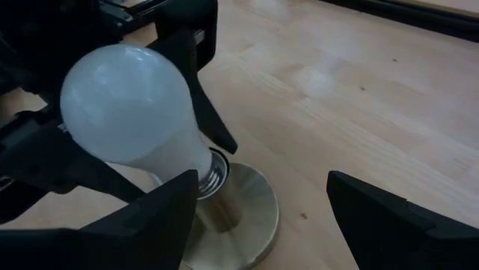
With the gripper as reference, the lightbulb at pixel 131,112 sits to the left.
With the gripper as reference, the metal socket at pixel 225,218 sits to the left.
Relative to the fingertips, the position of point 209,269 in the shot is lower.
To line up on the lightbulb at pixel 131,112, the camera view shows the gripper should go up.
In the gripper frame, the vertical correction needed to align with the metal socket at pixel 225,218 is 6.2cm down.
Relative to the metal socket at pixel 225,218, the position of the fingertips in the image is higher.
